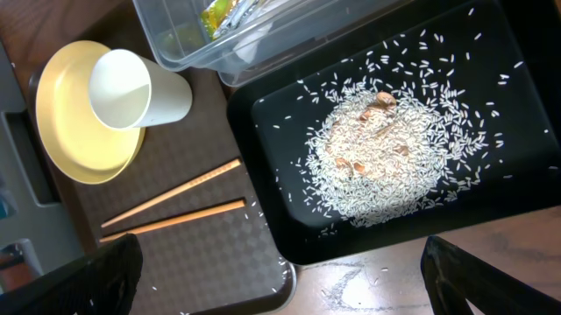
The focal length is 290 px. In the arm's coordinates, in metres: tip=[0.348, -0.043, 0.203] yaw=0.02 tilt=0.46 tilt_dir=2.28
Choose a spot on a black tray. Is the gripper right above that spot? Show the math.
Black tray: pixel (517, 25)
Spot straight below the gripper: (340, 174)
Gap right in the picture ~ 0.144 m
Gap up in the picture ~ 0.132 m
Picture right, in the arm's axes = (cos(yaw), sin(yaw)) = (cos(0.02), sin(0.02)) = (1.000, 0.020)
Picture up, in the arm's axes = (-sin(yaw), cos(yaw)) = (-0.020, 1.000)
Move = gap right * picture right + gap up * picture up = 0.144 * (1.000, 0.020) + 0.132 * (-0.020, 1.000) = (0.141, 0.135) m
Goal = tip + move = (0.348, -0.043) + (0.141, 0.135) = (0.489, 0.092) m
Length of the move = sqrt(0.141**2 + 0.135**2) = 0.195 m
Lined up (within 0.02 m)? 0.195 >= 0.02, so no
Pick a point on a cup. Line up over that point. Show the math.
Cup: pixel (141, 94)
Spot straight below the gripper: (340, 174)
Gap right in the picture ~ -0.200 m
Gap up in the picture ~ 0.082 m
Picture right, in the arm's axes = (cos(yaw), sin(yaw)) = (cos(0.02), sin(0.02)) = (1.000, 0.020)
Picture up, in the arm's axes = (-sin(yaw), cos(yaw)) = (-0.020, 1.000)
Move = gap right * picture right + gap up * picture up = -0.200 * (1.000, 0.020) + 0.082 * (-0.020, 1.000) = (-0.202, 0.078) m
Goal = tip + move = (0.348, -0.043) + (-0.202, 0.078) = (0.146, 0.035) m
Length of the move = sqrt((-0.202)**2 + 0.078**2) = 0.217 m
Lined up already (within 0.02 m)? 0.217 >= 0.02, so no
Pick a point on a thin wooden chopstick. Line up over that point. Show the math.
Thin wooden chopstick: pixel (232, 164)
Spot straight below the gripper: (340, 174)
Gap right in the picture ~ -0.121 m
Gap up in the picture ~ 0.005 m
Picture right, in the arm's axes = (cos(yaw), sin(yaw)) = (cos(0.02), sin(0.02)) = (1.000, 0.020)
Picture up, in the arm's axes = (-sin(yaw), cos(yaw)) = (-0.020, 1.000)
Move = gap right * picture right + gap up * picture up = -0.121 * (1.000, 0.020) + 0.005 * (-0.020, 1.000) = (-0.121, 0.003) m
Goal = tip + move = (0.348, -0.043) + (-0.121, 0.003) = (0.227, -0.040) m
Length of the move = sqrt((-0.121)**2 + 0.003**2) = 0.121 m
Lined up already (within 0.02 m)? 0.121 >= 0.02, so no
